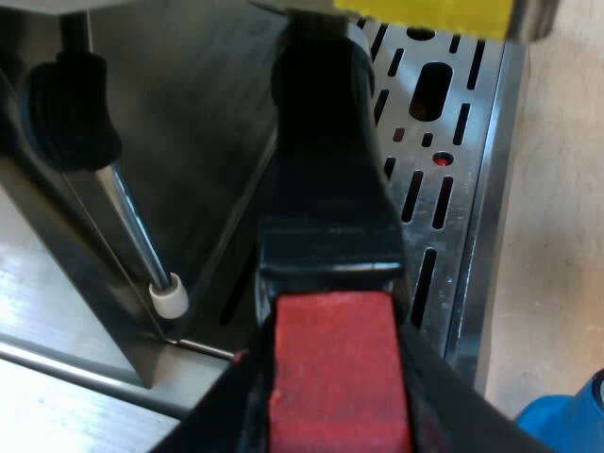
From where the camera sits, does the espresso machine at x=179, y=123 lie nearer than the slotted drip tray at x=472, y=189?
Yes.
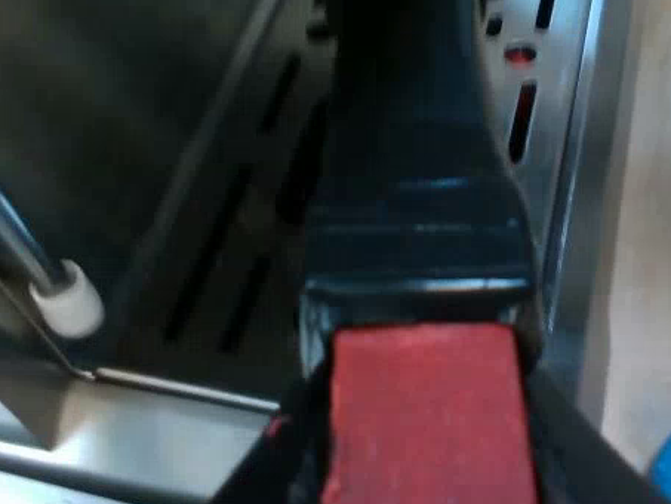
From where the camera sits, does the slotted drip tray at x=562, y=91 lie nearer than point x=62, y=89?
No.
